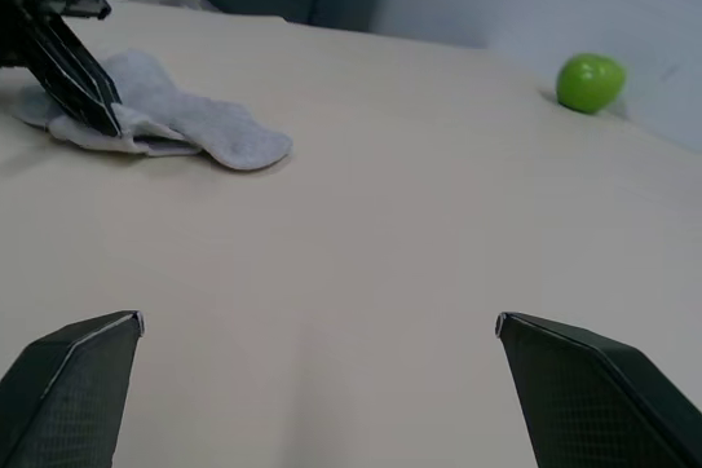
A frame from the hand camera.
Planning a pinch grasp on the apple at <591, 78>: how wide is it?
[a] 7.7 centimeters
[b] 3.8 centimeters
a
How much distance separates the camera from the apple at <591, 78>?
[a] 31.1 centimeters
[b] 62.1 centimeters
b
